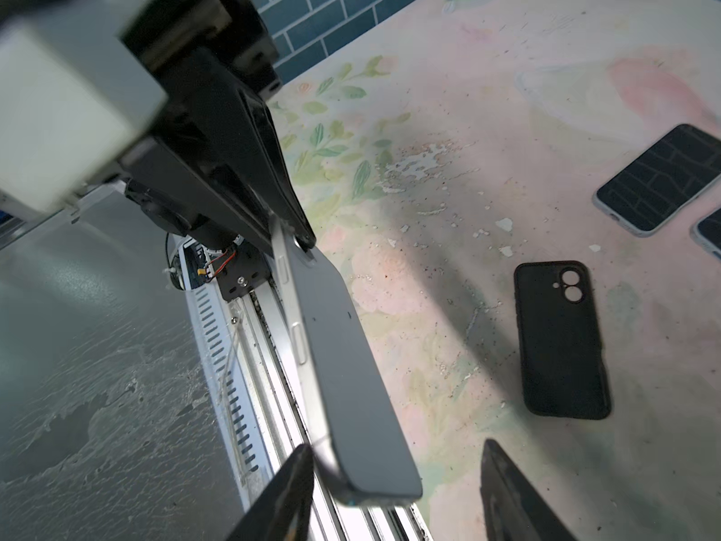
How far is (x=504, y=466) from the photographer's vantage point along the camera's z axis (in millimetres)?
75

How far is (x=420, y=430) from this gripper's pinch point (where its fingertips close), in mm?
236

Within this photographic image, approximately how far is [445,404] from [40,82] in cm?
32.3

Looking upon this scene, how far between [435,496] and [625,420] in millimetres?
187

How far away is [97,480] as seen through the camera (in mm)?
385

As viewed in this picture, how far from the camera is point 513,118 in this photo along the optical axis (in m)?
0.427

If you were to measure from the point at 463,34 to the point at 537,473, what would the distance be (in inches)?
24.47

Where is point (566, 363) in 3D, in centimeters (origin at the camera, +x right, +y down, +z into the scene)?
(20.7, 8.7, 28.3)

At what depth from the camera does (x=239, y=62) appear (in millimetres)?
129

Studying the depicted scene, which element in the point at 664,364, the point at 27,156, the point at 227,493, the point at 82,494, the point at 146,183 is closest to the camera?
the point at 27,156

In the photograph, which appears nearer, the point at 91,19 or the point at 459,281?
the point at 91,19

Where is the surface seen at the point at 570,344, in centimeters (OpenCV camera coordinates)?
(21.5, 7.0, 28.9)

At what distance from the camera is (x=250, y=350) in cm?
39.6

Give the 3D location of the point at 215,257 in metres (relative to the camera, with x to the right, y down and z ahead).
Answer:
(-0.208, -0.016, 0.470)

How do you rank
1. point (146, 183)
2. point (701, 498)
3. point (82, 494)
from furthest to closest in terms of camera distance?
1. point (82, 494)
2. point (701, 498)
3. point (146, 183)

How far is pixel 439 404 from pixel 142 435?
1.178ft

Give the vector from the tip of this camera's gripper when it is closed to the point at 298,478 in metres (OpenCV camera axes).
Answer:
(-0.025, -0.004, -0.012)

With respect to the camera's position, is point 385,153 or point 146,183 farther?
point 385,153

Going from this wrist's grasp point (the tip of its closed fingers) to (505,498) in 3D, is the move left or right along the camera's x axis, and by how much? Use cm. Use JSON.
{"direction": "right", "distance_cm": 2.5}

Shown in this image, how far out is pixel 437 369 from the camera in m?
0.319

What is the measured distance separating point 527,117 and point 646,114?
0.472 feet

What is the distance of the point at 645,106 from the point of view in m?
0.375

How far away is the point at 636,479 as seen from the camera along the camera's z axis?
233 millimetres

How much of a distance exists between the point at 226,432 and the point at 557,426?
0.353 meters

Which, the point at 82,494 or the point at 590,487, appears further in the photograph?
the point at 82,494

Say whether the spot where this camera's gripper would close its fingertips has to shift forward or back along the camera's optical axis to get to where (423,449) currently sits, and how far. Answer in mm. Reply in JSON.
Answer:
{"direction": "forward", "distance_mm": 200}

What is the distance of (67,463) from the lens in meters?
0.406
